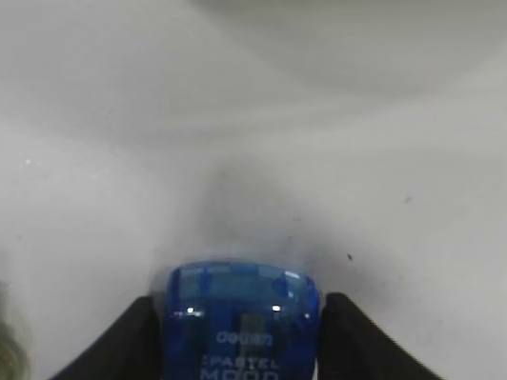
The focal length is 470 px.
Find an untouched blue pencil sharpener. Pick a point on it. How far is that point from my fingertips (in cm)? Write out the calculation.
Where the fingertips would meet: at (237, 308), depth ≈ 12.1 cm
Untouched blue pencil sharpener: at (241, 326), depth ≈ 10.6 cm
Forward = object depth - fingertip depth = 10.6 - 12.1 = -1.5 cm
Right of the fingertips ≈ 0.1 cm
Down from the fingertips ≈ 0.1 cm
Straight-line distance = sqrt(forward^2 + right^2 + down^2) = sqrt((-1.5)^2 + 0.1^2 + 0.1^2) = 1.5 cm
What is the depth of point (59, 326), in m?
0.121
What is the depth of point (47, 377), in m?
0.123
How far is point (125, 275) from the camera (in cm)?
12.1
